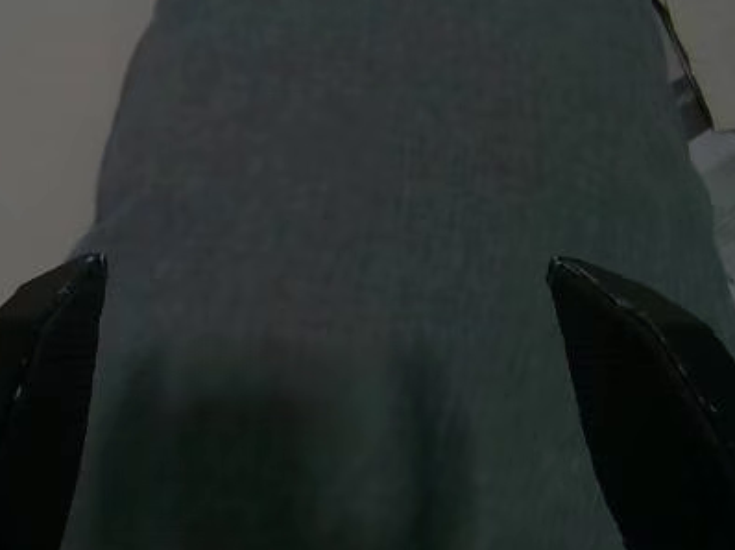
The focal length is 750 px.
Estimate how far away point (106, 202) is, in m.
0.25
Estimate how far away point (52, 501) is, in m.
0.08
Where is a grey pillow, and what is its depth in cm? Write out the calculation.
Location: (414, 170)
Edges: (94, 208), (716, 255)
Apparent span = √((716 - 94)² + (255 - 208)²) = 624 px
Real span ≈ 21.7 cm
Distance from the camera = focal length · real span / apparent span = 750 · 21.7 / 624 = 26.1 cm
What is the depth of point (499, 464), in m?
0.21
